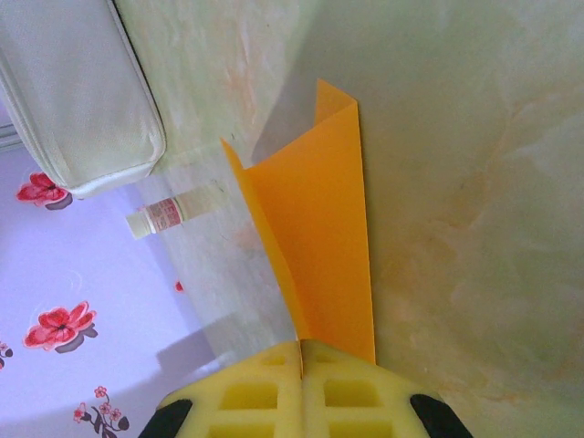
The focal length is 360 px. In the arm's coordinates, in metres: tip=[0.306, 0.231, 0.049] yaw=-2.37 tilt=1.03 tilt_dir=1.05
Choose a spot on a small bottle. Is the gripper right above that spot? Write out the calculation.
Small bottle: pixel (171, 212)
Going straight down, the gripper lands at: (402, 296)
Error right in the image ≈ -0.270 m
Error up in the image ≈ -0.128 m (measured parallel to the ground, though from here the point appears above the landing spot)
Image right, in the arm's axes = (cos(yaw), sin(yaw)) = (cos(-2.37), sin(-2.37)) = (-0.717, -0.697)
Image up, in the arm's axes = (-sin(yaw), cos(yaw)) = (0.697, -0.717)
Move = error right × image right + error up × image up = -0.270 × (-0.717, -0.697) + (-0.128) × (0.697, -0.717) = (0.104, 0.280) m
New position = tip + move = (0.306, 0.231) + (0.104, 0.280) = (0.410, 0.511) m
Distance to move = √(0.104² + 0.280²) = 0.299 m
Lined up (within 0.02 m)? 0.299 ≥ 0.02, so no
